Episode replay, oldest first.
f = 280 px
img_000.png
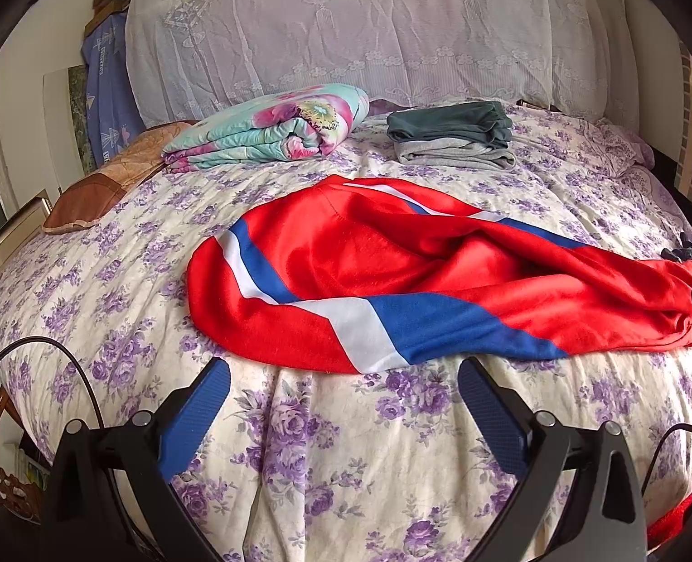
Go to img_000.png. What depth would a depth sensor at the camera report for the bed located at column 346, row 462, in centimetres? 12.6 cm
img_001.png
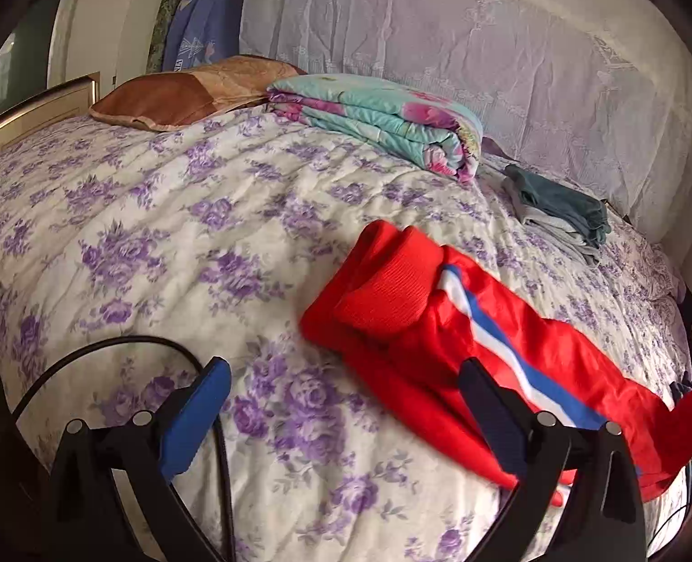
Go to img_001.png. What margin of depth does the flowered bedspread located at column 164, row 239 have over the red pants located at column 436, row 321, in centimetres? 2.6 cm
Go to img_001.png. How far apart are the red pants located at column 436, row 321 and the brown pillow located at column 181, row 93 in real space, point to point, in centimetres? 54.2 cm
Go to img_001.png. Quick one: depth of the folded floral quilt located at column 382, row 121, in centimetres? 44.2 cm
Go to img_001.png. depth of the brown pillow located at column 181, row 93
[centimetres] 35.5 cm
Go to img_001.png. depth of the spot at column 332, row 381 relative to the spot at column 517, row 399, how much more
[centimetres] 6.5 cm
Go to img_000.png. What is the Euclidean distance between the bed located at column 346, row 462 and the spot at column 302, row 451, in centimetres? 2.5 cm
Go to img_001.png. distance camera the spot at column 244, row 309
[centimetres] 15.3 cm
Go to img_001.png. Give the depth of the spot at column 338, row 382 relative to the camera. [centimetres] 13.7 cm
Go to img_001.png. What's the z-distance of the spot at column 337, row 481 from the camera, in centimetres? 9.8 cm
